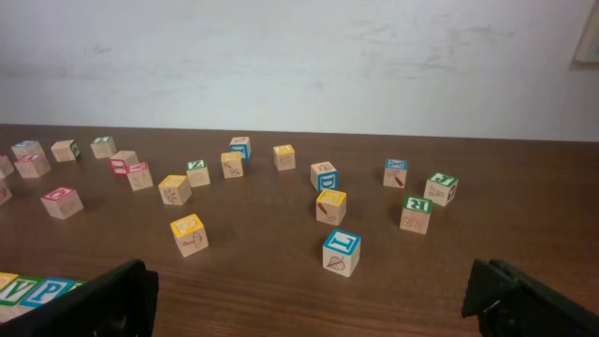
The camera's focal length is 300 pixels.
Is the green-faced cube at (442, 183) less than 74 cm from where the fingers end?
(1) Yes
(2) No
1
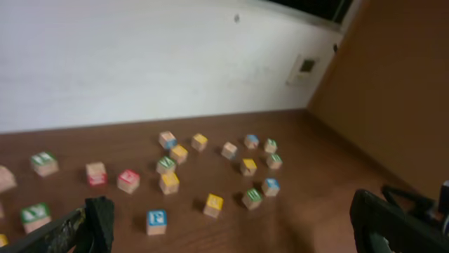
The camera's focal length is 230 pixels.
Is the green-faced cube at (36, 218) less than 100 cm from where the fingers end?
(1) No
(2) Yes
2
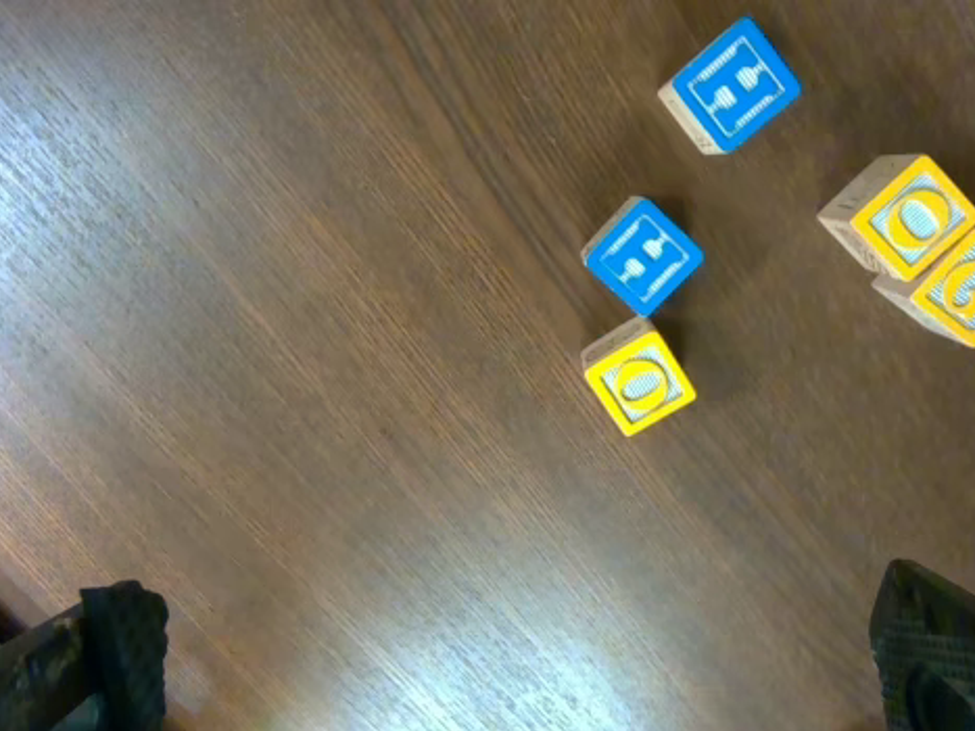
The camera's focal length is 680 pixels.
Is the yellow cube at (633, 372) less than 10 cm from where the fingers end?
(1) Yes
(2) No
2
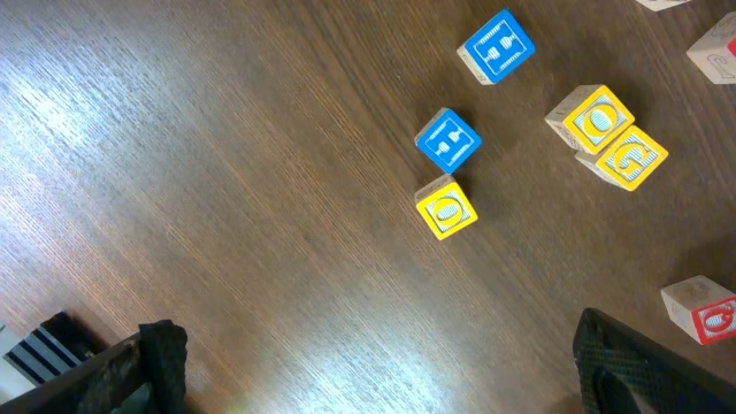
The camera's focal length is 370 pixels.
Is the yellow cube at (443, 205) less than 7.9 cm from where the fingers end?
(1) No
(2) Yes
1
